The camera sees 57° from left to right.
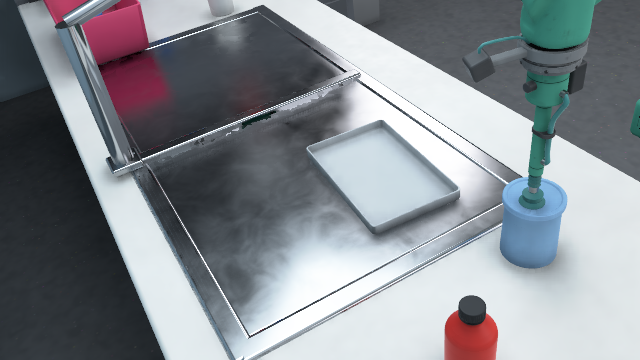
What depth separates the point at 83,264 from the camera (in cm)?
226.7

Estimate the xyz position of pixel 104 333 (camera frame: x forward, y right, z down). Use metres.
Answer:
(1.986, -0.726, 0.517)

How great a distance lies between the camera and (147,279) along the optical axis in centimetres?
87.9

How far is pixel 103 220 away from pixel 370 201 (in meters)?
1.812

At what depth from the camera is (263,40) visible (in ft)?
4.860

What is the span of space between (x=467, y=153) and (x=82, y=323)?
1.578 m

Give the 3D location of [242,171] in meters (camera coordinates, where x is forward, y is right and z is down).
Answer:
(1.058, -0.139, -0.015)

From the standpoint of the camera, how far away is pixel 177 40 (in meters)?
1.550

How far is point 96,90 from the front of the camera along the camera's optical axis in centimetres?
99.7

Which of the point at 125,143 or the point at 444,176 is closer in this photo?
the point at 444,176

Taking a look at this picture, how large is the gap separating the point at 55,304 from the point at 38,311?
0.060 m

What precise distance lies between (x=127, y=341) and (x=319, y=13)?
4.018 ft

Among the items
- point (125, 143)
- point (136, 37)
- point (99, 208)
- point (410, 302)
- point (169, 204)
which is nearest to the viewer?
point (410, 302)

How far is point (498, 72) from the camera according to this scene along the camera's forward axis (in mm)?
2992

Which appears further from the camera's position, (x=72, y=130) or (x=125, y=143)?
(x=72, y=130)

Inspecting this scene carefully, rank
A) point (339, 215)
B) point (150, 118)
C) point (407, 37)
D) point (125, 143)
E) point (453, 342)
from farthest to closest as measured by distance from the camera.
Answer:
point (407, 37) → point (150, 118) → point (125, 143) → point (339, 215) → point (453, 342)

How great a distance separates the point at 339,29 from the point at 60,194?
5.714ft

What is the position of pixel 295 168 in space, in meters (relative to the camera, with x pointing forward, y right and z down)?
(1.045, -0.043, -0.020)

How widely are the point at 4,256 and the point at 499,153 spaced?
82.88 inches

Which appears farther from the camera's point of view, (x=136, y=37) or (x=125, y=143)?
(x=136, y=37)

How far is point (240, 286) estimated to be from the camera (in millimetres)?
842

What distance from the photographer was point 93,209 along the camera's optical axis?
8.299 feet

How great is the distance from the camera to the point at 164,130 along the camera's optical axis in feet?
3.946
